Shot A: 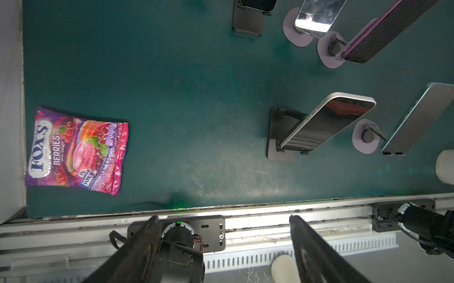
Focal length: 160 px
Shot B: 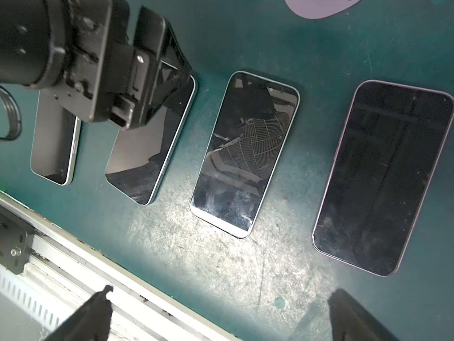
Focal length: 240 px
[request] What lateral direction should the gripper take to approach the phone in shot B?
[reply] Right.
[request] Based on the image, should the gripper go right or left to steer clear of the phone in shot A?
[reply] Left.
